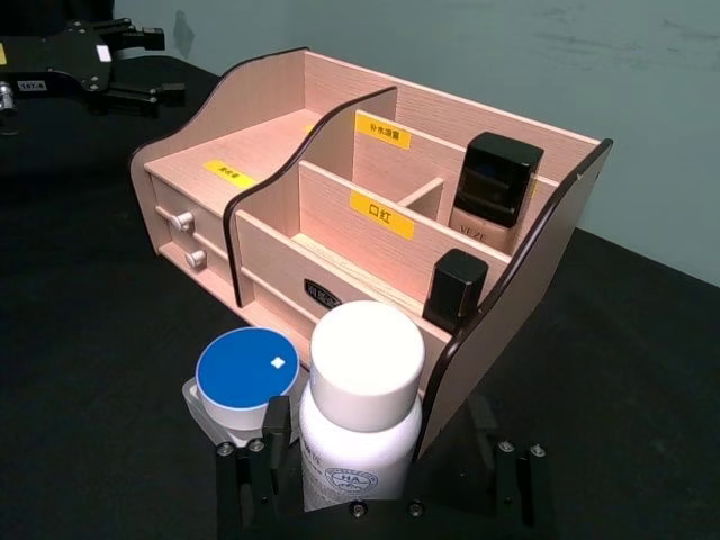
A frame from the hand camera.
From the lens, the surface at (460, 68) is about 473 millimeters away.
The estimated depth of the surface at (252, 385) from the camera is 225 millimeters.
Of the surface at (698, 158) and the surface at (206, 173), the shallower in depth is the surface at (206, 173).
